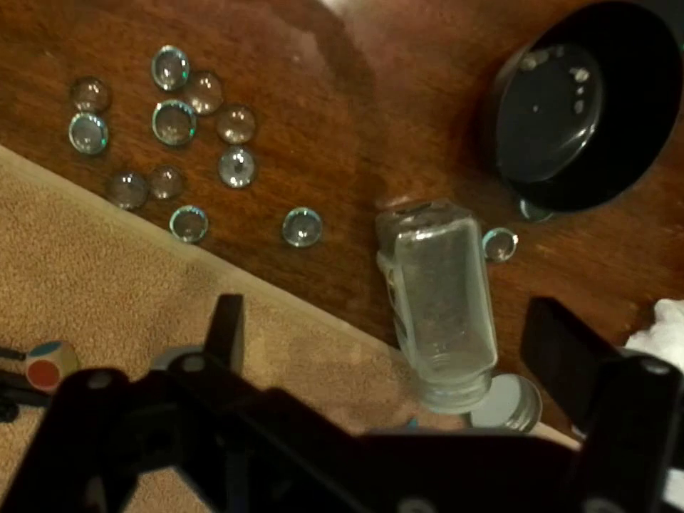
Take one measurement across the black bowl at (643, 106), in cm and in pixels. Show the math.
True size ≈ 8.1 cm
Edges: (537, 38), (638, 179)
Size in pixels = √((638 - 537)² + (179 - 38)²) = 173 px
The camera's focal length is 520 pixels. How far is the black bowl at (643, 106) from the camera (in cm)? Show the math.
Distance = focal length · true size / size in pixels = 520 · 8.1 / 173 = 24.3 cm
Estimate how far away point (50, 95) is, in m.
0.249
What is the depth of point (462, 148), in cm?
26.9
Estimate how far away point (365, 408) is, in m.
0.301
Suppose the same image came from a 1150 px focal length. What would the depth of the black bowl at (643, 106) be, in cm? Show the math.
Distance = focal length · true size / size in pixels = 1150 · 8.1 / 173 = 53.8 cm
